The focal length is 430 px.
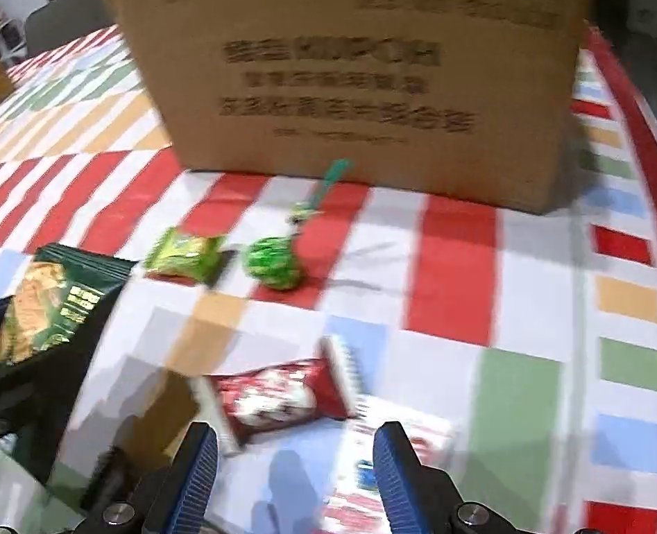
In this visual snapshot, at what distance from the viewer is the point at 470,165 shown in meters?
0.21

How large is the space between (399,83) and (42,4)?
2.25m

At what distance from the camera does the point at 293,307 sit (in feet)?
0.66

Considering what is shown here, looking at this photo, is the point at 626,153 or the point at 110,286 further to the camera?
the point at 626,153

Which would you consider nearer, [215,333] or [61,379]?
[61,379]

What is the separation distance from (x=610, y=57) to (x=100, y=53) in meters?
0.72

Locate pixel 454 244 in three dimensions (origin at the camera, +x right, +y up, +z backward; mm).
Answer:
(64, 12, -211)

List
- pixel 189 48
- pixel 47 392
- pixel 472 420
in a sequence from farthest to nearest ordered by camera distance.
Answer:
1. pixel 189 48
2. pixel 472 420
3. pixel 47 392

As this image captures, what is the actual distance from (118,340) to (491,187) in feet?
0.69

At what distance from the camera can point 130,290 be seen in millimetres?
223

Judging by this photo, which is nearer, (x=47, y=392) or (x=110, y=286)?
(x=47, y=392)

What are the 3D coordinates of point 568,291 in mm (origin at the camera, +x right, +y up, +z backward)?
(117, -9, -185)

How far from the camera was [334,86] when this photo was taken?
0.638 ft

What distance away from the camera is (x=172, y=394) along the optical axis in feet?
0.59

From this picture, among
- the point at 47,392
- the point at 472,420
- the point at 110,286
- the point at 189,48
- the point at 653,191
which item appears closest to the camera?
the point at 47,392

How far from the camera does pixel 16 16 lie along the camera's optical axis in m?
1.50

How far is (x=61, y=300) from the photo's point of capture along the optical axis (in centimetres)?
13.0

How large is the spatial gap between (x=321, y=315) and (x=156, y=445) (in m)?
0.10

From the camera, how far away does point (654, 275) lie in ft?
0.60

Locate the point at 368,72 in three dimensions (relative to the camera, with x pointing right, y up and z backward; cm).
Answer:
(2.0, 9.0, -18.2)

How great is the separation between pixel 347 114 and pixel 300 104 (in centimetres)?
2.5

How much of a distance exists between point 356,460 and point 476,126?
0.507ft

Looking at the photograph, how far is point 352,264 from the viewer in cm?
21.2
